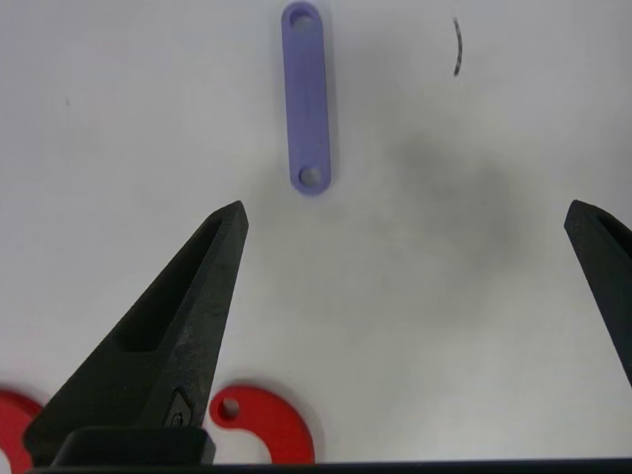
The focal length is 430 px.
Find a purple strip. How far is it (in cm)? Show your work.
Pixel: (305, 99)
Edge pixels: (285, 100), (326, 97)
Size in the image = √((326 - 285)² + (100 - 97)²) = 41 px
True size ≈ 1.9 cm
Depth = focal length · true size / size in the image = 430 · 1.9 / 41 = 19.9 cm
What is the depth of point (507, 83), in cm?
19.9
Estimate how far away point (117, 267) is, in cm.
20.0
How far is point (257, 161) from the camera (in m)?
0.20
